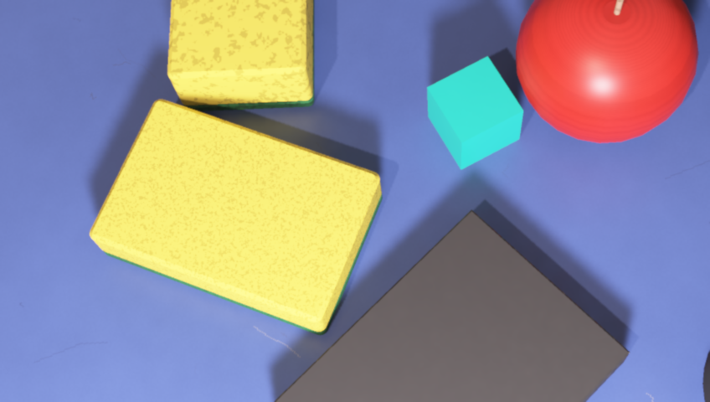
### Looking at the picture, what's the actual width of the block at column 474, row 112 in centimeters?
~3.8 cm

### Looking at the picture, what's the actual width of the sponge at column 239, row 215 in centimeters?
~7.4 cm

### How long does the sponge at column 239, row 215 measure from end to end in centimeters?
~11.2 cm

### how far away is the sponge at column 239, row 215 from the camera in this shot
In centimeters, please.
~49.2 cm

